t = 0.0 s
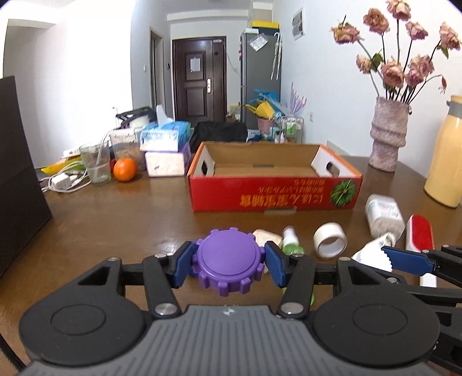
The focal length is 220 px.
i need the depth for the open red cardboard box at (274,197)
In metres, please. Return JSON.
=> {"estimate_m": 0.37}
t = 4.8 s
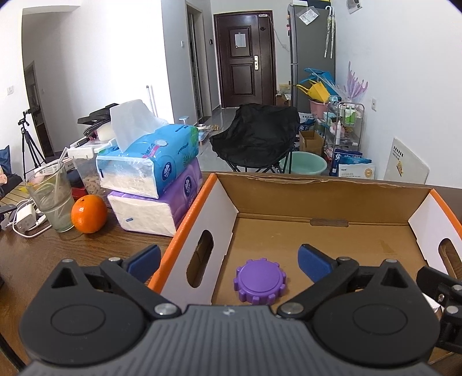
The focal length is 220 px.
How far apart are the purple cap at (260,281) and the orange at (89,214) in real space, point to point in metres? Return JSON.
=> {"estimate_m": 0.26}
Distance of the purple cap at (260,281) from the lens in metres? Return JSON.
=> {"estimate_m": 0.20}
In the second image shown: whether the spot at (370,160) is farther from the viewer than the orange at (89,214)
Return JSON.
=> {"estimate": true}
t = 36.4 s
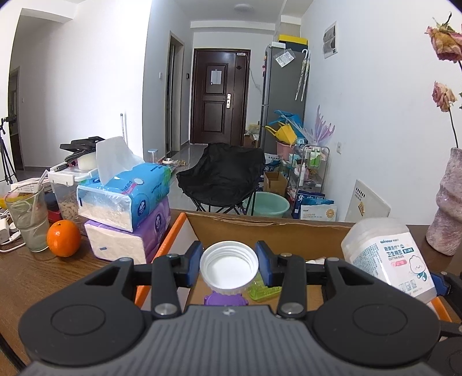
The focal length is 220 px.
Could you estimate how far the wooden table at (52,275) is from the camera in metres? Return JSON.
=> {"estimate_m": 0.23}
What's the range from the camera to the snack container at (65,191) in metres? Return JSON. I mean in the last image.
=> {"estimate_m": 0.29}
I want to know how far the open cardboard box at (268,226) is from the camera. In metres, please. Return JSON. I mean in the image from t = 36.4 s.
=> {"estimate_m": 0.30}
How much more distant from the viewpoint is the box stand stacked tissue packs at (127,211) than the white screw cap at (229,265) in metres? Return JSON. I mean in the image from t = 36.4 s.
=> {"estimate_m": 0.11}
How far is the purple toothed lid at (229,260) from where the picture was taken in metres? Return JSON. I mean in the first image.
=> {"estimate_m": 0.14}
